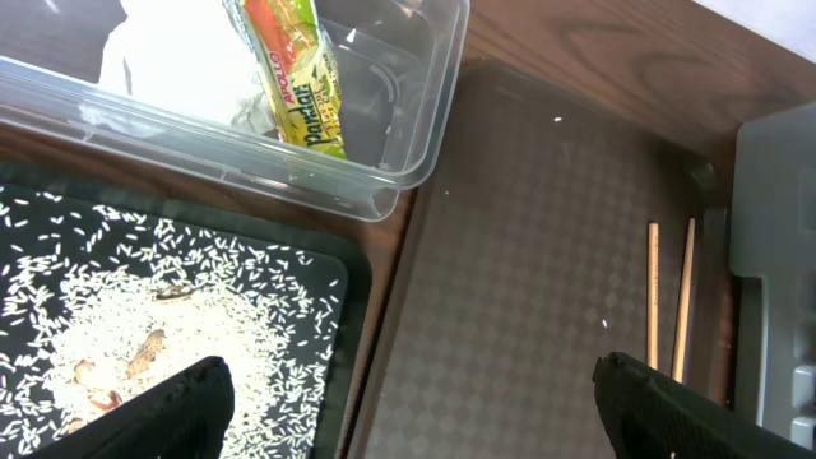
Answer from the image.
Please report the left/right offset of the white tissue at (180, 63) from the gripper. Roughly is fine.
Answer: 0.15 metres left
My hand camera: how far up or down to the white tissue at (180, 63) from my aim? Roughly is fine.
Answer: 0.05 metres up
Compute the distance from the fingertips to the snack wrapper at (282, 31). Roughly is fine.
Answer: About 0.24 metres
tcp to the white tissue at (180, 63) along the approach axis, how far
Roughly is fine.
Answer: About 0.22 metres
